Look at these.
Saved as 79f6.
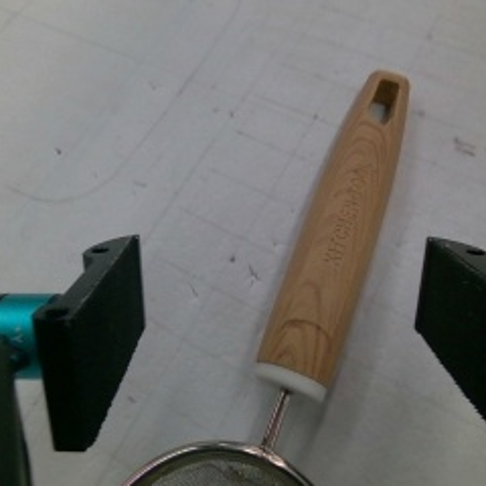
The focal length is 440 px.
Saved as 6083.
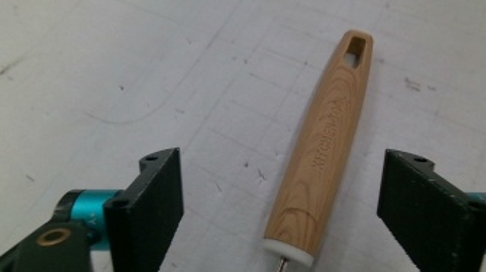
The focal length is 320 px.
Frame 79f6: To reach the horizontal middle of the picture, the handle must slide left.
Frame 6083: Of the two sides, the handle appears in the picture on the right.
